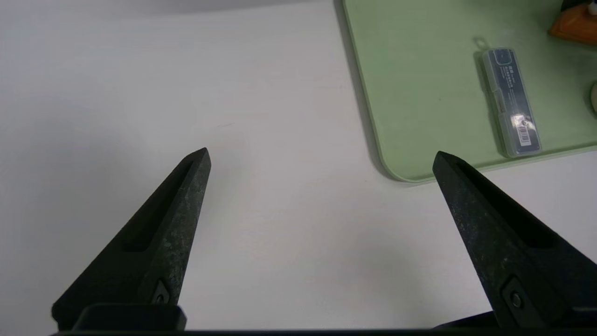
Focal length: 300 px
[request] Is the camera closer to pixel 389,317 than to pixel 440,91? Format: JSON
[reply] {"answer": true}
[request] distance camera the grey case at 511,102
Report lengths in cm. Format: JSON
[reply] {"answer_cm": 33}
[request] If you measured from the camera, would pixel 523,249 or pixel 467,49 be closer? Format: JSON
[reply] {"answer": "pixel 523,249"}
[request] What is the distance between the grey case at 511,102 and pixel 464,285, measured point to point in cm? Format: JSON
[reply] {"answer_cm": 20}
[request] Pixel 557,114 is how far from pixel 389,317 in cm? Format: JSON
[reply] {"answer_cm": 30}
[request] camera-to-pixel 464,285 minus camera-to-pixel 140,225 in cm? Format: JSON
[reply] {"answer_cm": 22}
